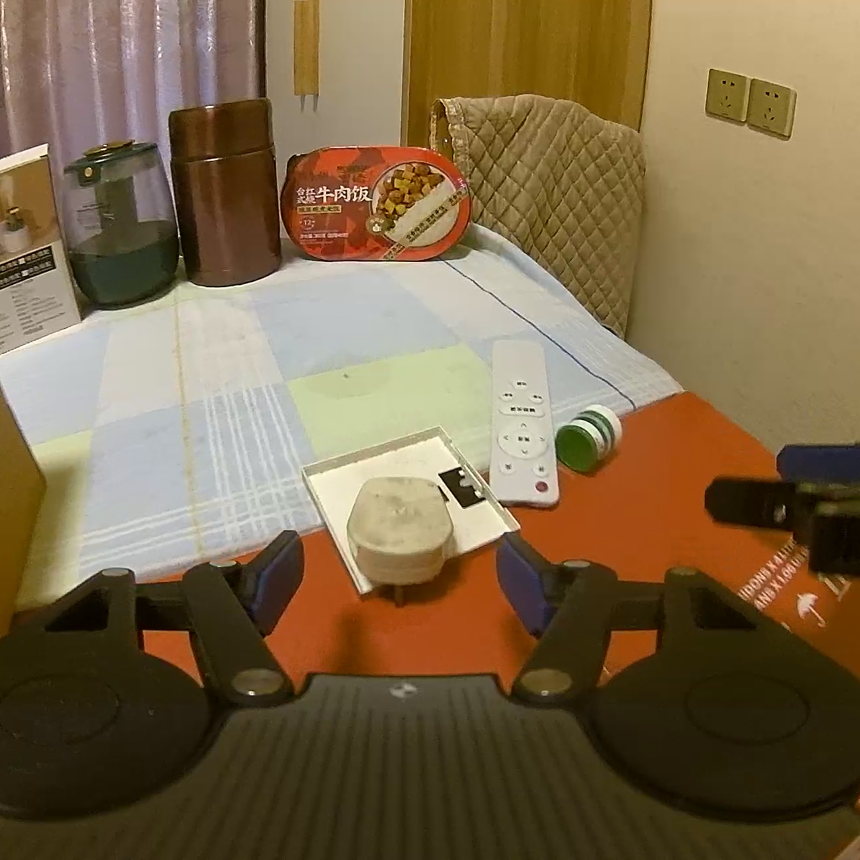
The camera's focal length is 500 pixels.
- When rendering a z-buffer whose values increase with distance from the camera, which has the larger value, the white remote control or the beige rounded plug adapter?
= the white remote control
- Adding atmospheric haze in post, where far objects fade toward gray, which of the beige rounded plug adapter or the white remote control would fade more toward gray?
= the white remote control
